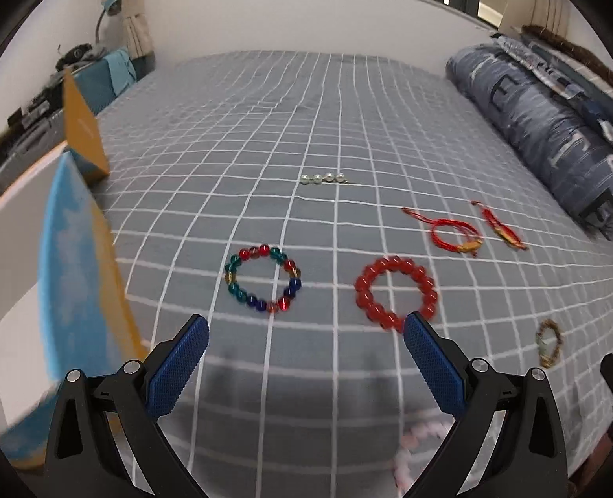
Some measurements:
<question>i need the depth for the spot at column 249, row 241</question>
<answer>Somewhere near 22.7 cm.</answer>
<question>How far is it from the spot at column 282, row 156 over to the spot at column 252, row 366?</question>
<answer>About 28.4 cm, straight-line.</answer>
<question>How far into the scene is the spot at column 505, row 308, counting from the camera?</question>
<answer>Maybe 18.7 cm.</answer>
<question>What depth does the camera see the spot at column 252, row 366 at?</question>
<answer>15.8 cm from the camera.</answer>
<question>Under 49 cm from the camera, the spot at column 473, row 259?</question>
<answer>yes</answer>
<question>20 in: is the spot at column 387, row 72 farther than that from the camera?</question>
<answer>yes</answer>
